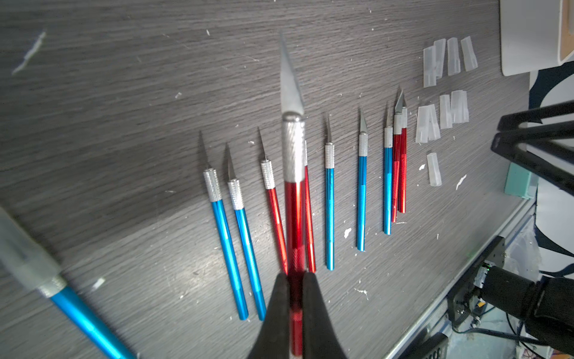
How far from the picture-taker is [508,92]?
354mm

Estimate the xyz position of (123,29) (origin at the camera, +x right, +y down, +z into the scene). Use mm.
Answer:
(-90, -72, 107)

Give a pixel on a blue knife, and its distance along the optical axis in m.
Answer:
(78, 313), 0.107 m

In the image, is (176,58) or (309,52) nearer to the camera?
(176,58)

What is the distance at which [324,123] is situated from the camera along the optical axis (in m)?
0.176

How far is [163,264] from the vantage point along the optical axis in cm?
12.9

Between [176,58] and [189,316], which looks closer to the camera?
[176,58]

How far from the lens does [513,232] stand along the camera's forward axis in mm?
444

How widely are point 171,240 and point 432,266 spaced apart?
34.3cm

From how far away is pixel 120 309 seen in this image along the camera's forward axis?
0.122 meters

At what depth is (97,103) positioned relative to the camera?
0.106m

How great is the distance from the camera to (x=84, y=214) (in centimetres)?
10.9

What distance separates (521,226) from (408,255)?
43.0 centimetres

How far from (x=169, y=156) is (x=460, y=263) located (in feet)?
1.478

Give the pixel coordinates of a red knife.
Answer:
(293,148)

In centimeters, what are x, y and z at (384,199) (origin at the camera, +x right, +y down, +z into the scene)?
(10.3, 2.8, 22.3)

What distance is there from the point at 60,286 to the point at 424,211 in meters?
0.340

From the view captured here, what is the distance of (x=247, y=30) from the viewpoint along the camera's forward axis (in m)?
0.136

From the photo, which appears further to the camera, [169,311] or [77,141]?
[169,311]
